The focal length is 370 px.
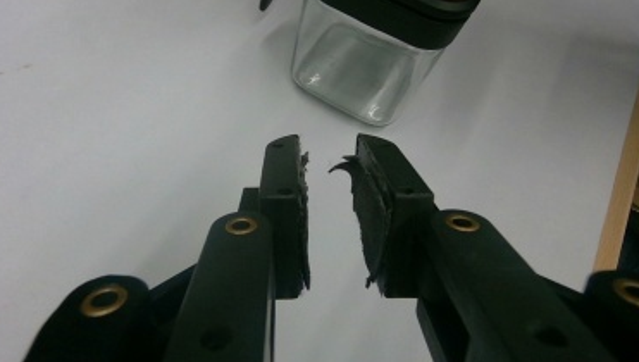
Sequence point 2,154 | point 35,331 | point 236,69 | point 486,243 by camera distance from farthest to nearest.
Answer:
point 236,69 > point 2,154 > point 35,331 > point 486,243

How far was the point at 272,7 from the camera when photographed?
0.251 metres

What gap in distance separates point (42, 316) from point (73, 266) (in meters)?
0.022

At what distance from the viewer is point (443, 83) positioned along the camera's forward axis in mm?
256

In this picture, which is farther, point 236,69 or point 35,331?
point 236,69

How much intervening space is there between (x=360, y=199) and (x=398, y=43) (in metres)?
0.120

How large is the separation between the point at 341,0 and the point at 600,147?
21.6 cm

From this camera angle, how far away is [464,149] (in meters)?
0.234

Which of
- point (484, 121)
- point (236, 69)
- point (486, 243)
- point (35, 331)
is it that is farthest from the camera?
point (484, 121)

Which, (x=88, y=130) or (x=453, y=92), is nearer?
(x=88, y=130)

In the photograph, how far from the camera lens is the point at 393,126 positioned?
0.230 m

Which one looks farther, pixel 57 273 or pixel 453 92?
pixel 453 92

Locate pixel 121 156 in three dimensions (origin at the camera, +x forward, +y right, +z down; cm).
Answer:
(18.2, -10.0, -1.3)

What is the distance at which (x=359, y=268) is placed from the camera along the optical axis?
18.5cm

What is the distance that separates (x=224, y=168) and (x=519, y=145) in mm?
186

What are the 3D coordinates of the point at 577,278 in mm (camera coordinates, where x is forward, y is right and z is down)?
(211, 141, 53)

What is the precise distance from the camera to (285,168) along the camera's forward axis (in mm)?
94

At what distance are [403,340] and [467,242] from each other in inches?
4.75

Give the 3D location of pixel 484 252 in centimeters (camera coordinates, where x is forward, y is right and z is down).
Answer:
(6.9, 3.0, 1.3)

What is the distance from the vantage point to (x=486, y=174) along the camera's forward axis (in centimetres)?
22.9

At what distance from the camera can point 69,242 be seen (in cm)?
16.0

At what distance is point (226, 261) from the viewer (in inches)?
2.58

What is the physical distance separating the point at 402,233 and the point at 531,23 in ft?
1.010
